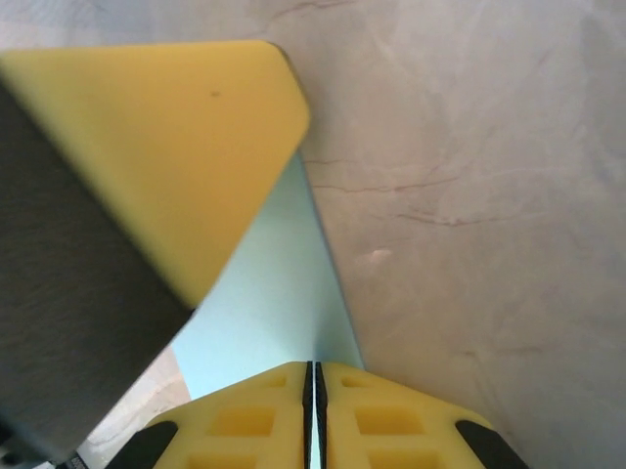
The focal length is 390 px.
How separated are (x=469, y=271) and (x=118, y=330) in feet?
0.17

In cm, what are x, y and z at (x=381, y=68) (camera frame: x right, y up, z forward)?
(1.2, 2.7, 6.1)

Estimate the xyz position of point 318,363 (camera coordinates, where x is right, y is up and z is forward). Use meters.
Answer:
(0.002, -0.029, 0.088)

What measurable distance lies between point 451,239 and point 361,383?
0.04 m

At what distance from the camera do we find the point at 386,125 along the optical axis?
0.06m

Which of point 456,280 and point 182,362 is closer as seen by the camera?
point 456,280

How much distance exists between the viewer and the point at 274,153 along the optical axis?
62 millimetres

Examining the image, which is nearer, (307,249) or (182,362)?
(307,249)

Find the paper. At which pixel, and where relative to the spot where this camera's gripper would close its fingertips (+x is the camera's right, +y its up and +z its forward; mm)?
(273, 312), offset (-10, 16, 6)

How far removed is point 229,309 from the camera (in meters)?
0.11

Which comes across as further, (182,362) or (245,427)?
(182,362)

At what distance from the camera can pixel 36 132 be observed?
0.04m

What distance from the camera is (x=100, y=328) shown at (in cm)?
4.9

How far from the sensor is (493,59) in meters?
0.05

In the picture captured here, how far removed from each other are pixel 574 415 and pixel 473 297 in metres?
0.02

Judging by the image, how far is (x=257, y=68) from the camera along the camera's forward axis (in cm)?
6.2

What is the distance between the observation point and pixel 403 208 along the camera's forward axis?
0.217 ft

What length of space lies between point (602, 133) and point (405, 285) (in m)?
0.04
